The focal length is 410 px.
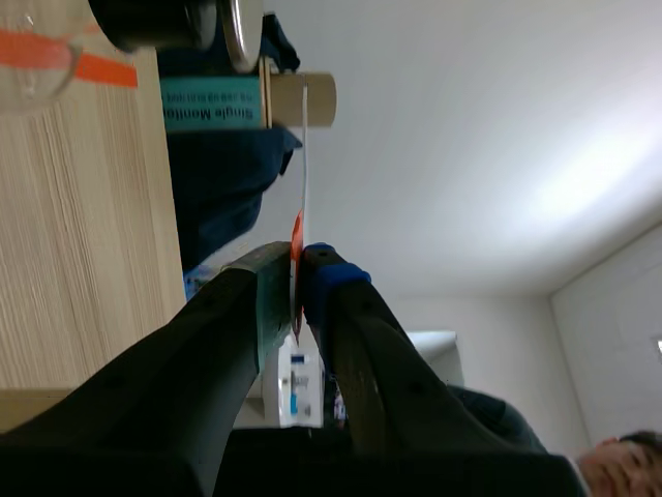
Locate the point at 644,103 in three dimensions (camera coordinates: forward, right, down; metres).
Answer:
(1.116, 0.860, -0.400)

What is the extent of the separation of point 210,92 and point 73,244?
12.30 inches

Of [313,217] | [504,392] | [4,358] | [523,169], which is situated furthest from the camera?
[504,392]

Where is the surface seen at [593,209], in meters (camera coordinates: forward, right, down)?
(1.624, 1.038, -0.147)

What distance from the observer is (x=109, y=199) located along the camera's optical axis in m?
0.33

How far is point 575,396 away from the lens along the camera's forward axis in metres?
2.42

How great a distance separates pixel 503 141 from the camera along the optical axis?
125.7cm

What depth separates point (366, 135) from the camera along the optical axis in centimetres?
123.7

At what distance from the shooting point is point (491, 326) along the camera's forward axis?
2578mm

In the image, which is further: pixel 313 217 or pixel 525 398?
pixel 525 398

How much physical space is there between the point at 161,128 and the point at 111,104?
115 mm

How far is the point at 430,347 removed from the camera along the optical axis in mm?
2679

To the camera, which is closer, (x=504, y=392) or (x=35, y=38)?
(x=35, y=38)

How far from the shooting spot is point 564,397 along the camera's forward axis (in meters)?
2.43

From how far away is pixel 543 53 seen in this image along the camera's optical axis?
3.189 ft

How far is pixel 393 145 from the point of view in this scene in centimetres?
127.8

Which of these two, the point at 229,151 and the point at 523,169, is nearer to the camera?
the point at 229,151

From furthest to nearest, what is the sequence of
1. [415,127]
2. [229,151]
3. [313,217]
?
[313,217]
[415,127]
[229,151]

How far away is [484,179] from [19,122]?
1.42 m

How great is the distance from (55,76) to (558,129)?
1299 millimetres

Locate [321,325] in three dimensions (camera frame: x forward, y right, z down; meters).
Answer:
(0.105, -0.004, 0.021)

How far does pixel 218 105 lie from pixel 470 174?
42.75 inches

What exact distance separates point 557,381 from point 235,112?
8.624 ft
